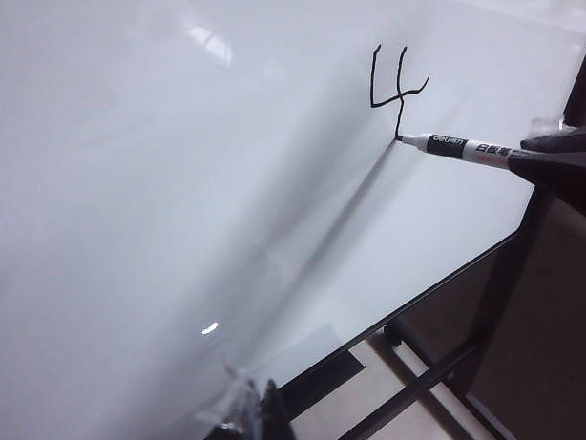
- est. distance the marker pen seen at [459, 149] to the surface at [349, 105]: 8.4 cm
- front-most of the surface at [408, 324], the marker pen seen at [459, 149]: the marker pen seen at [459, 149]
- the surface at [367, 420] camera range: 79.8 cm
